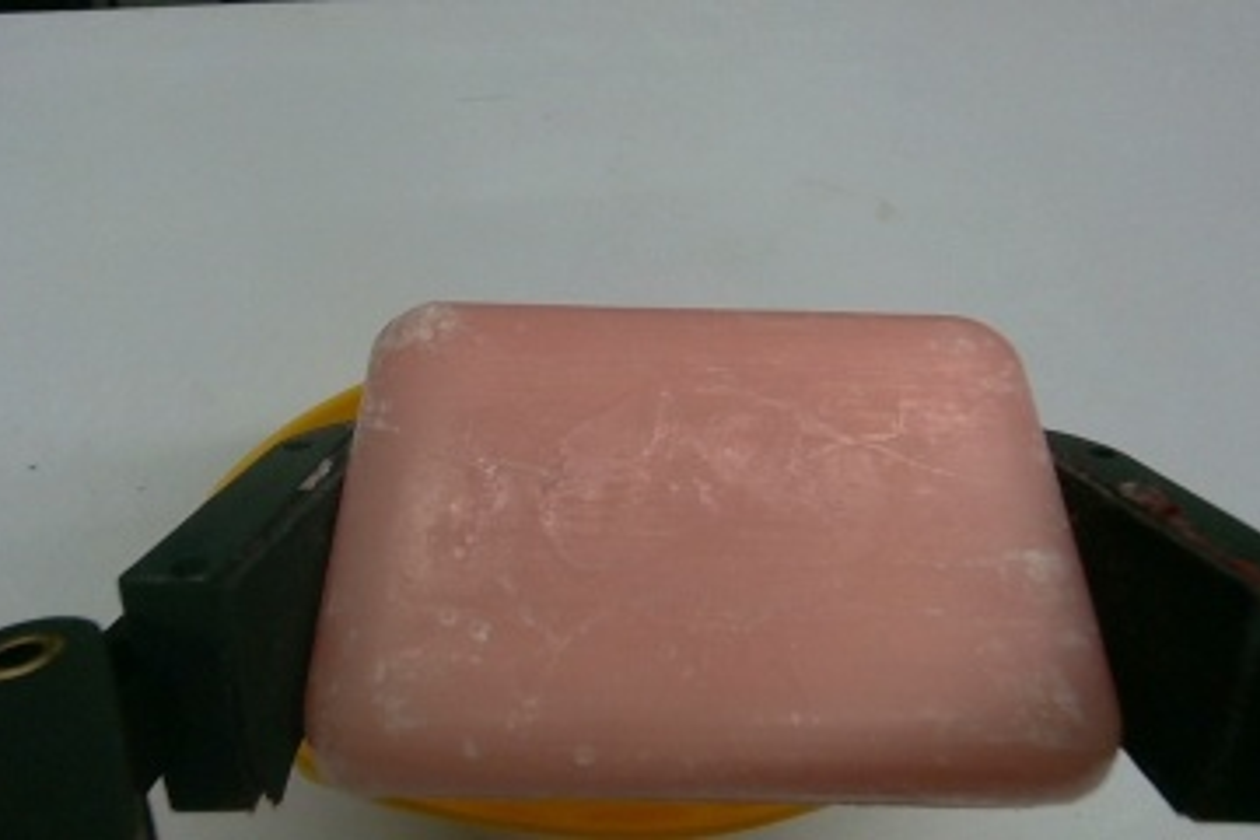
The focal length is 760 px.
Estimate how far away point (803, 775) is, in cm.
6.7
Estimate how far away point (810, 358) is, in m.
0.08
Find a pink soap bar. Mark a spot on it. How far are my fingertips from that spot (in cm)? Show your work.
Where the fingertips would meet: pixel (674, 470), depth ≈ 11.4 cm
Pink soap bar: pixel (705, 586), depth ≈ 7.2 cm
Ahead = object depth − fingertip depth = 7.2 − 11.4 = -4.2 cm
Right of the fingertips ≈ 0.0 cm
Down from the fingertips ≈ 0.8 cm
Straight-line distance = √(ahead² + right² + down²) = √((-4.2)² + 0.0² + 0.8²) = 4.3 cm
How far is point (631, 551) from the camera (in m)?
0.07
